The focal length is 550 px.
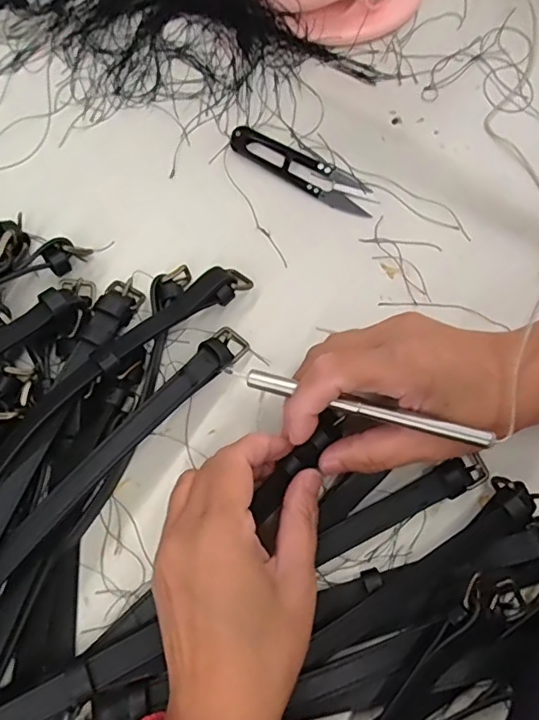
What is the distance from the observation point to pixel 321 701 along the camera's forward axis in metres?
0.283

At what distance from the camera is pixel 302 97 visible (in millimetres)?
355

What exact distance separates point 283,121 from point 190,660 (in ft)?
1.038

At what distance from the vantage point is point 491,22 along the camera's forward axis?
14.92 inches

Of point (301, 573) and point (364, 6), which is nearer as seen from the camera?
point (301, 573)

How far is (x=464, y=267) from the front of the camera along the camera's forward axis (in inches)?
13.69

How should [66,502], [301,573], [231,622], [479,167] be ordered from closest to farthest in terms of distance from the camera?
[231,622], [301,573], [66,502], [479,167]

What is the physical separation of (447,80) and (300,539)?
0.311m

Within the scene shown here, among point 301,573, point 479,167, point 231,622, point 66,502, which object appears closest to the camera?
point 231,622

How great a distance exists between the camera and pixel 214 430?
1.069 ft

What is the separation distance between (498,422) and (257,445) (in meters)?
0.120

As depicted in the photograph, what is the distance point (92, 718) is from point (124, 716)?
16 mm

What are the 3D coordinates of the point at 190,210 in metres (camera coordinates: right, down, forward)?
(-0.051, -0.097, 0.354)

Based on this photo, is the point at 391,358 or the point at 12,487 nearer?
the point at 391,358

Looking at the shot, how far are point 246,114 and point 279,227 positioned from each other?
81mm

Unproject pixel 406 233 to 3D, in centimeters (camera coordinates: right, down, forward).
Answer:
(8.8, -8.1, 35.0)

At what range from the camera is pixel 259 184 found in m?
0.355

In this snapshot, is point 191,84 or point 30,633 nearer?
point 30,633

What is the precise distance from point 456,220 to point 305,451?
7.07 inches

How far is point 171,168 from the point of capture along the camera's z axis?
1.177 feet

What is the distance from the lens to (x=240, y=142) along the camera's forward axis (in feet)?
1.167

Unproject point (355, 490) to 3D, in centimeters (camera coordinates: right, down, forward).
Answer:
(4.8, 7.2, 30.4)

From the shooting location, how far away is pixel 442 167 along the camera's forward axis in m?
0.350
